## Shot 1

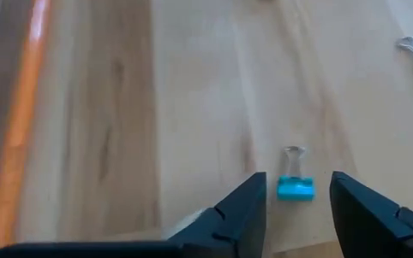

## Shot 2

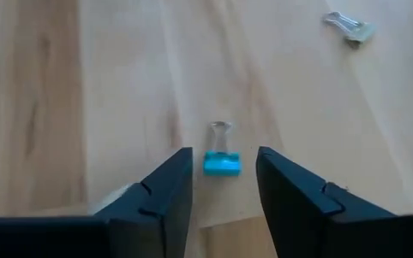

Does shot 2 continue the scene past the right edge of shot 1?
Yes
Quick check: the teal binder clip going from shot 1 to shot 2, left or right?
Left
